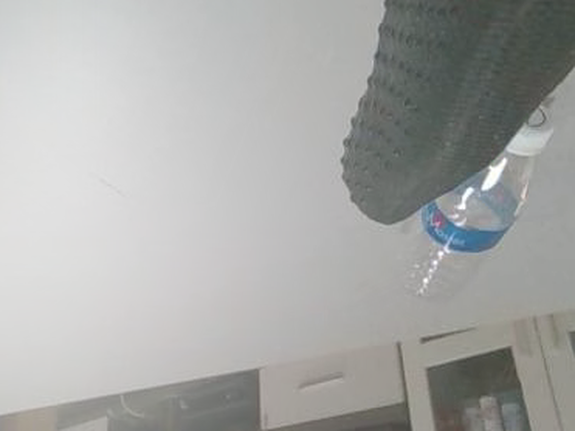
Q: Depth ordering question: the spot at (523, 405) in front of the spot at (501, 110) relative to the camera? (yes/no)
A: No.
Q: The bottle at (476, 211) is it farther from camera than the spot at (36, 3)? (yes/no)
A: Yes.
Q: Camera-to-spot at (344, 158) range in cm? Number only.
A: 10.6
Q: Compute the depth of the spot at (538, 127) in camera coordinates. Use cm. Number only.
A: 34.2
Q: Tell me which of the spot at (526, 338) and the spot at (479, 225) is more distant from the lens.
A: spot at (526, 338)
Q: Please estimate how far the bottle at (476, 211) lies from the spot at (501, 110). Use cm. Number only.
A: 31.0
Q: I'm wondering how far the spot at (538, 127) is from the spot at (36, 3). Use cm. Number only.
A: 25.0
